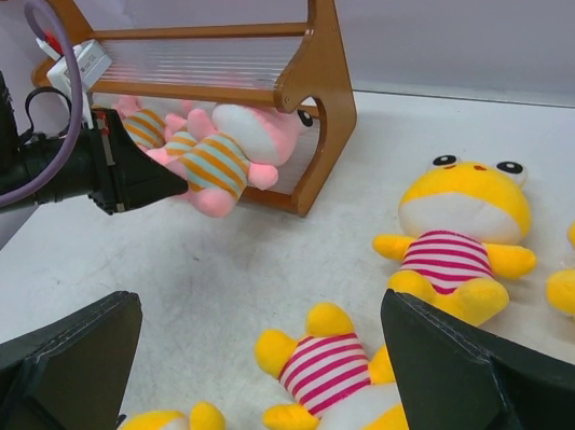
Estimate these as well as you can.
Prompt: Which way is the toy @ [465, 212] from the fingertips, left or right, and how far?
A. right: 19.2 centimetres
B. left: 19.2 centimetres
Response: A

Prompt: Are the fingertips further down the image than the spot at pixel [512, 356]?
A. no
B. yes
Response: A

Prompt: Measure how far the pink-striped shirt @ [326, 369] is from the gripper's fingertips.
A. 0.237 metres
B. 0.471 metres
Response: A

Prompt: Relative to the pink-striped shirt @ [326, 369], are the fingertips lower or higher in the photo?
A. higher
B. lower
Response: A

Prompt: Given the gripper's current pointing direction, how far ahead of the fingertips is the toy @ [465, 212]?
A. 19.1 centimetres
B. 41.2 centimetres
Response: A

